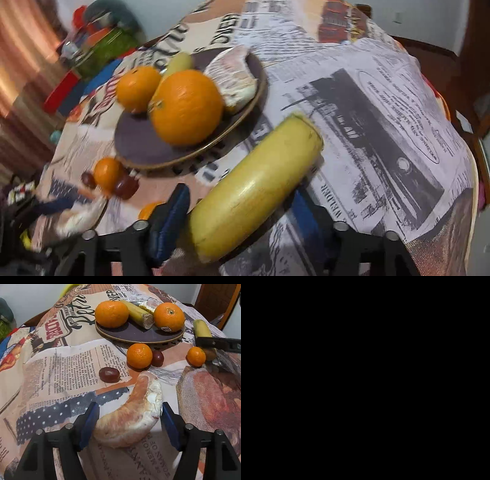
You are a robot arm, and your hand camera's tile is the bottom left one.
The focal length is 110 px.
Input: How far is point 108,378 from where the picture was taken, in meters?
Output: 0.137 meters
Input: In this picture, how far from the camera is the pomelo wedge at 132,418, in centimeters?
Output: 9.4 centimeters
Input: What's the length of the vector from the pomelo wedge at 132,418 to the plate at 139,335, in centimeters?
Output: 15.4 centimeters
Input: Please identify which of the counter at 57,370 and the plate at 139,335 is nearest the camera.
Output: The counter
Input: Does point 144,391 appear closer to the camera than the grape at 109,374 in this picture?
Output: Yes
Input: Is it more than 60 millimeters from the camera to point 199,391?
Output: Yes
